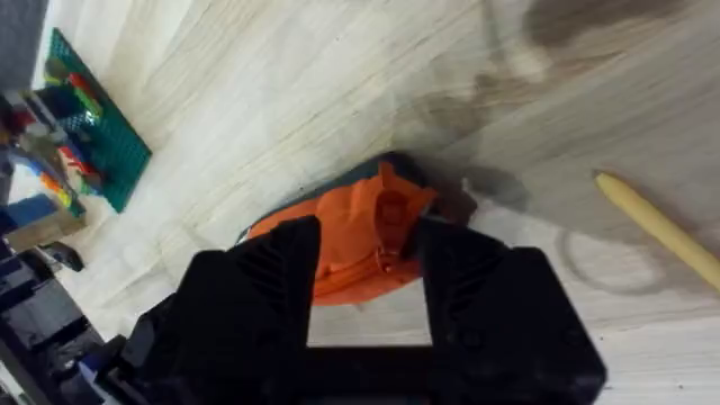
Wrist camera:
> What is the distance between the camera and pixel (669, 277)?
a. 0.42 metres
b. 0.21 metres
b. 0.21 metres
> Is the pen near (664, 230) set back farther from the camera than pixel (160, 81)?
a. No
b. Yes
a. No
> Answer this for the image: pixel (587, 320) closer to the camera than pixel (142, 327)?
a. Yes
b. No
a. Yes
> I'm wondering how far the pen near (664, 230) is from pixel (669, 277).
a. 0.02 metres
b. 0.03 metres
b. 0.03 metres
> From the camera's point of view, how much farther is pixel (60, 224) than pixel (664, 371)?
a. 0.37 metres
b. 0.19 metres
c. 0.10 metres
a. 0.37 metres
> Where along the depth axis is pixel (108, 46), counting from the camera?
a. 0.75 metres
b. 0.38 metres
b. 0.38 metres
